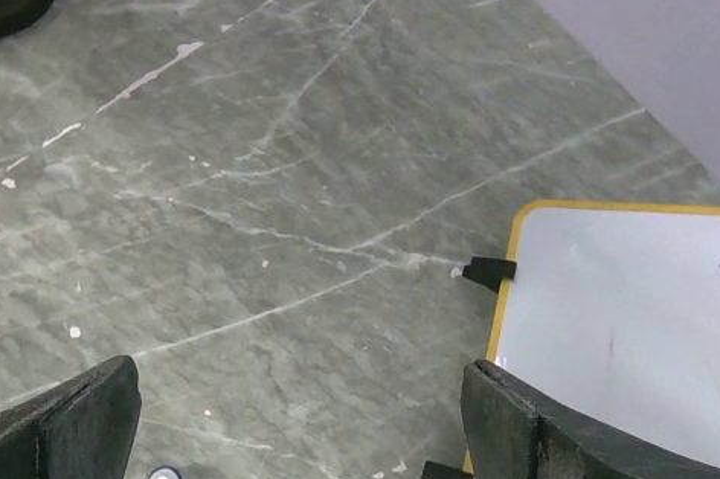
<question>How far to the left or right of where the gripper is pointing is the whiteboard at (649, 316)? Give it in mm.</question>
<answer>208 mm to the right</answer>
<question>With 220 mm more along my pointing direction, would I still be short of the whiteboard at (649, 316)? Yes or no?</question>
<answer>no</answer>
